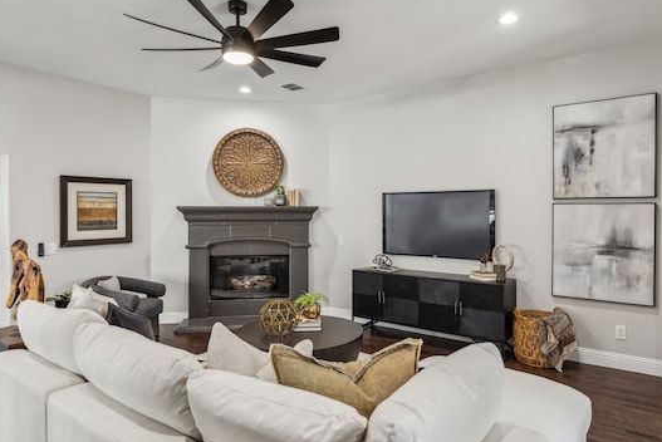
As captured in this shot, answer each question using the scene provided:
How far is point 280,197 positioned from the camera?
552cm

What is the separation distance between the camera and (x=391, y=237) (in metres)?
5.17

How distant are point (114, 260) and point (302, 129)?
8.97 ft

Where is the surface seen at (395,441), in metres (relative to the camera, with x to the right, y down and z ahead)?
(0.15, 0.51, 1.04)

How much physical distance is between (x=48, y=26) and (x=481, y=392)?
12.7 ft

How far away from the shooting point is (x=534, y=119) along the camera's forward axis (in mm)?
4196

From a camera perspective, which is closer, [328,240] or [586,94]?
[586,94]

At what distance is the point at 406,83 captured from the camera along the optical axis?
191 inches

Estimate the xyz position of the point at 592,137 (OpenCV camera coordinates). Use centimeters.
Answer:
(229, -73, 384)

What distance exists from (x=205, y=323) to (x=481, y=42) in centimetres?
410

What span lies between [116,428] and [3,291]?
3.77 metres

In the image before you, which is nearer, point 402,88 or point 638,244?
point 638,244

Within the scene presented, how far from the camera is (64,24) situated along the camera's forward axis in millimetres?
3335

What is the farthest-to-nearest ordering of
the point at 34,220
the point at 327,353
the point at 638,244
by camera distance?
the point at 34,220 → the point at 638,244 → the point at 327,353

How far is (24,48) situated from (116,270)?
244 cm

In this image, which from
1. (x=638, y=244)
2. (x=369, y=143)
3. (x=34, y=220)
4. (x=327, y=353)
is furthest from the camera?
(x=369, y=143)

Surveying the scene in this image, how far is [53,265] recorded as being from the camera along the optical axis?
179 inches

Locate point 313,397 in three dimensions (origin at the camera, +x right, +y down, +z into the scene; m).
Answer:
(-0.05, 0.50, 1.26)

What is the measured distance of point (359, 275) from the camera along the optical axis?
16.3 ft

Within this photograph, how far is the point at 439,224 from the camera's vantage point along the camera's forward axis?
4778 millimetres

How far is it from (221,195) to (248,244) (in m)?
0.70

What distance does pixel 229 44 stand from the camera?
2.92m
